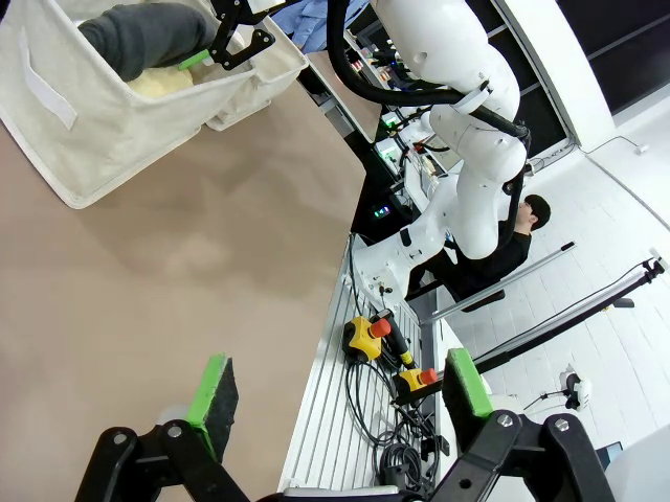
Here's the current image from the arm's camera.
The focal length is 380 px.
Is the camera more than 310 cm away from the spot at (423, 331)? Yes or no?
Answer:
No
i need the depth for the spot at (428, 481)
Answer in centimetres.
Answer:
77.7 cm
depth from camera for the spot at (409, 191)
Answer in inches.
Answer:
85.3 in
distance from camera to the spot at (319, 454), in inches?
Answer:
24.0 in
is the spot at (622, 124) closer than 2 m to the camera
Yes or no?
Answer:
No
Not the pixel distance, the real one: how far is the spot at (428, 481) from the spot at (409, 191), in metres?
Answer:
1.679 m
